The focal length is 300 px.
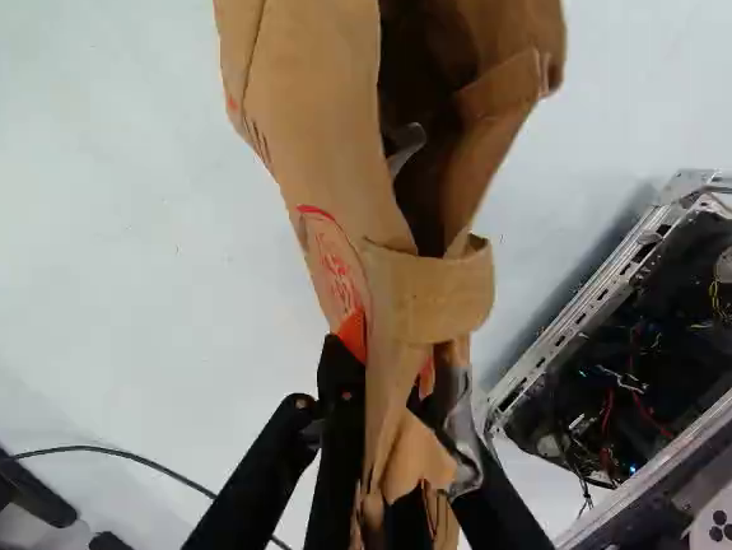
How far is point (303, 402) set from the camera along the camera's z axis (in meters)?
0.128

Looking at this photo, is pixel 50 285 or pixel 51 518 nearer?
pixel 50 285

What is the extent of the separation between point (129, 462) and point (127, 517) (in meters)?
0.241

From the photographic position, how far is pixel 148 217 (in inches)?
20.85

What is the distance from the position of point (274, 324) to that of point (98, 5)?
0.556 metres

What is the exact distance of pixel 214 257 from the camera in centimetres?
55.3

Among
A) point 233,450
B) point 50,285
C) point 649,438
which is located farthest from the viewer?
point 233,450

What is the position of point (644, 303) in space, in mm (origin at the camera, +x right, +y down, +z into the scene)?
(436, 45, 468)

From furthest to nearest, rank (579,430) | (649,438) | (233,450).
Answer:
(233,450), (579,430), (649,438)

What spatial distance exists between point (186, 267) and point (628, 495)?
0.706m

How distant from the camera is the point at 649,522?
1.003ft

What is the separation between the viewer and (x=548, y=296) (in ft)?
1.888

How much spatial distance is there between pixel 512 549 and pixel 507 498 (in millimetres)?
13

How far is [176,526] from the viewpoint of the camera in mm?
833

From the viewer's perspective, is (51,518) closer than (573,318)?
No

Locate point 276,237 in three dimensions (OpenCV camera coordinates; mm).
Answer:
(-157, -67, 536)

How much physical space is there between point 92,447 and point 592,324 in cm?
113.4

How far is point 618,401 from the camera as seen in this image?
0.464 meters

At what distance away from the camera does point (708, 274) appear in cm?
42.0

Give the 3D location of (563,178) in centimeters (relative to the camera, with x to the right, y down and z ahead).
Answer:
(32.2, -15.7, 49.4)

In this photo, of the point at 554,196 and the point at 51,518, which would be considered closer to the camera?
the point at 554,196

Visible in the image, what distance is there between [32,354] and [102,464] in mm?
331

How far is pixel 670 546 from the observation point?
29.8 centimetres
